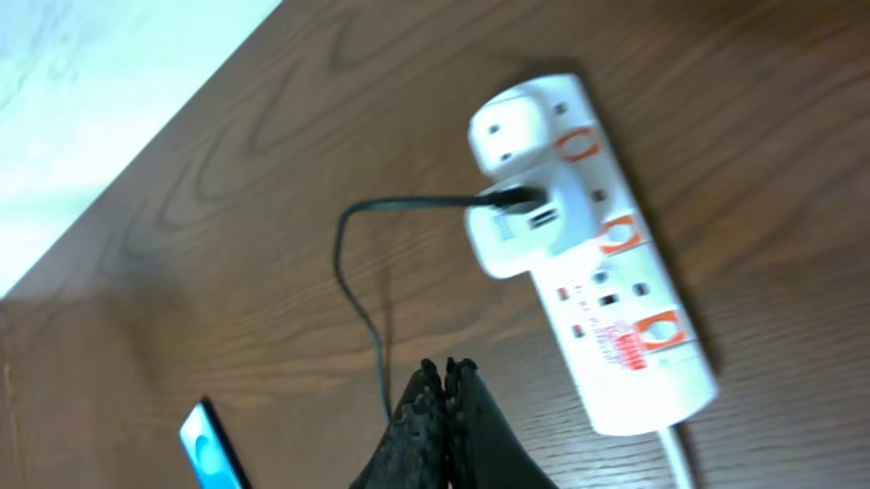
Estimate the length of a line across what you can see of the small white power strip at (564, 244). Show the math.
Actual size ~ 20.4 cm
Endpoints: (495, 97), (651, 430)
Apparent size = sqrt((651 - 495)**2 + (430 - 97)**2) = 368 px
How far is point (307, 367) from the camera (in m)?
0.408
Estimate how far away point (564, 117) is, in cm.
24.9
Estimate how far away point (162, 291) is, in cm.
55.1
